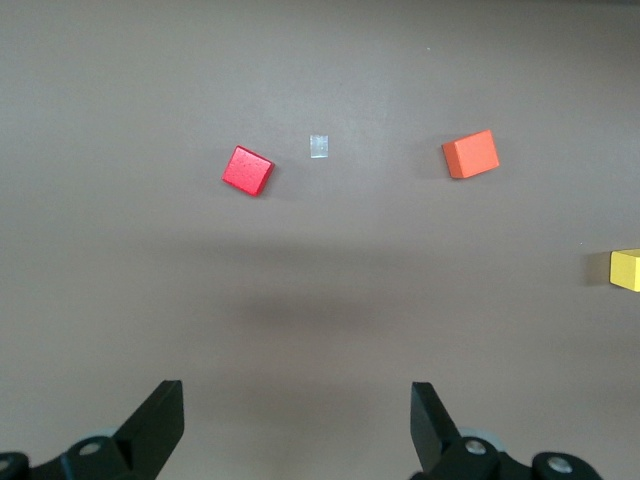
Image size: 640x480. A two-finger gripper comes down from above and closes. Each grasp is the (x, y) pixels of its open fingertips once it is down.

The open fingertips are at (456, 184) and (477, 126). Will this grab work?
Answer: Yes

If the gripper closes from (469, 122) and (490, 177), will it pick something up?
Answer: Yes

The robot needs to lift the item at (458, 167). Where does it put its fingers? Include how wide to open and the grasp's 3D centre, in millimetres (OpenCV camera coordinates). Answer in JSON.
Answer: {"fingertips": [[460, 128], [472, 181]], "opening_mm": 74, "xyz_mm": [195, -121, 525]}

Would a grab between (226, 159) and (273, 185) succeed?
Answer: Yes

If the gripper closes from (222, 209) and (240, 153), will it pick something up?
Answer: No

